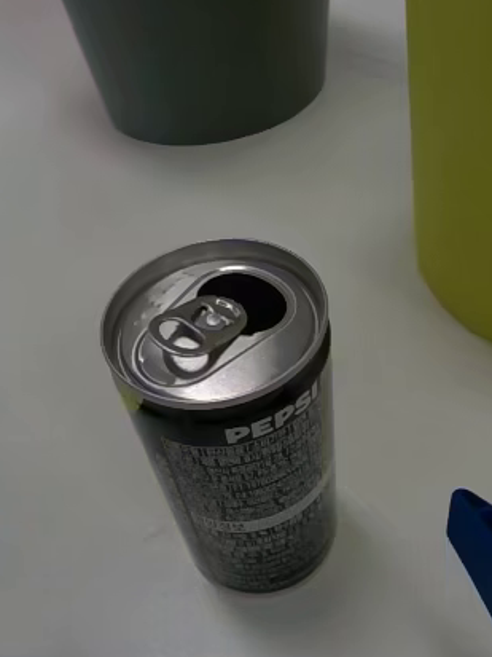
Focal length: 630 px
How far is the surface at (330,267) beyond the black can seen at (234,420) as seen from the camera?
Answer: 17.6 cm
How far is the surface at (346,415) beyond the surface at (0,646) as seen from the camera?
Answer: 5.3 cm
How far is the surface at (145,255) beyond the surface at (304,410) as seen from the camera?
Answer: 18.7 cm
How far is the surface at (218,10) beyond the surface at (29,506) as seen from the camera?
Answer: 11.0 cm
how far is it the black can seen at (234,420) to the surface at (218,10)
Answer: 28.1 cm
